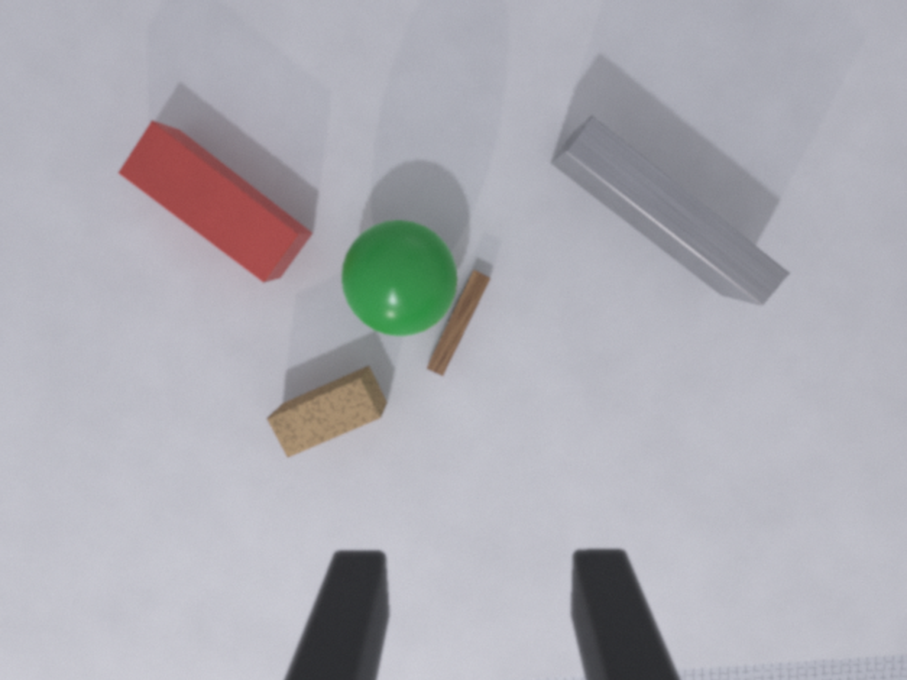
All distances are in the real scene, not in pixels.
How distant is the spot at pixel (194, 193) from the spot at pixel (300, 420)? about 14.3 cm
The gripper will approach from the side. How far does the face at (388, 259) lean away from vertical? about 67 degrees
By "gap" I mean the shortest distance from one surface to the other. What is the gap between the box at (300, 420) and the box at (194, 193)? about 7.4 cm
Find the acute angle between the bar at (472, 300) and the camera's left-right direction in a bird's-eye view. about 64 degrees
